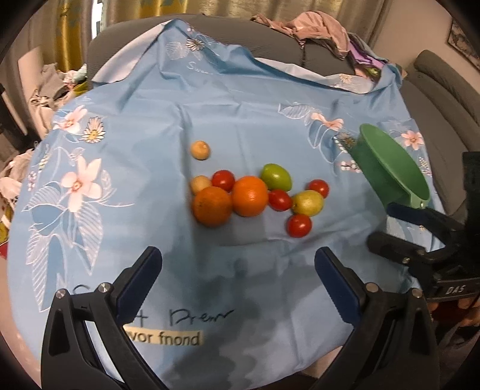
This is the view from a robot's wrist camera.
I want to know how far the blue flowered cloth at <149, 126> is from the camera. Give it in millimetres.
~246 mm
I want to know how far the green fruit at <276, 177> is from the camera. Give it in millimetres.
~226 mm
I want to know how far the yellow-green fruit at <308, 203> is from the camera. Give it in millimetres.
~206 mm
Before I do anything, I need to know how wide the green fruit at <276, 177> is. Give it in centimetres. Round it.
~4 cm
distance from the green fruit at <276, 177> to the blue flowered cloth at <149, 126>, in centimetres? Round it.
~21 cm
